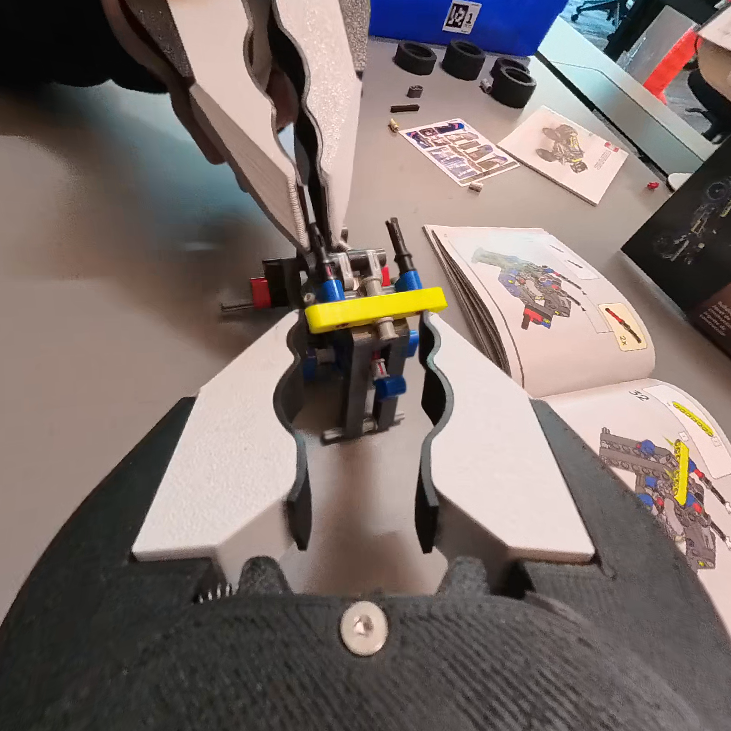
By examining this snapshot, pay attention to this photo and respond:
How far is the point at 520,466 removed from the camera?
0.253 feet

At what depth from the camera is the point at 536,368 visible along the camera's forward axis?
0.215 m

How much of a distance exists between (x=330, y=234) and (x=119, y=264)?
12.2 centimetres

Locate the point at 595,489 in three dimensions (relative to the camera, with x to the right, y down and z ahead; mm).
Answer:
(41, 22, 73)

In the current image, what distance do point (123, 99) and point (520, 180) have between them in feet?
1.024

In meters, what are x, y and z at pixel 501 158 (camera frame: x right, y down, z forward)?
(0.123, -0.187, 0.352)

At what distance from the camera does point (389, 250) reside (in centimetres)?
25.2

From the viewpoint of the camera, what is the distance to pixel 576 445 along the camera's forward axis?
0.081 metres

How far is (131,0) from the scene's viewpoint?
0.412ft

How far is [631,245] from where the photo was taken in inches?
12.04

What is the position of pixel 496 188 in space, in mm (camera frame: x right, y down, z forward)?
(108, -147, 324)

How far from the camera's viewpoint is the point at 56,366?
0.543ft

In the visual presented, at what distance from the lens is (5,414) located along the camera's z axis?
5.98 inches

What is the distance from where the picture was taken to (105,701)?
0.045 meters

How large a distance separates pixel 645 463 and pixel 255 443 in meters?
0.196
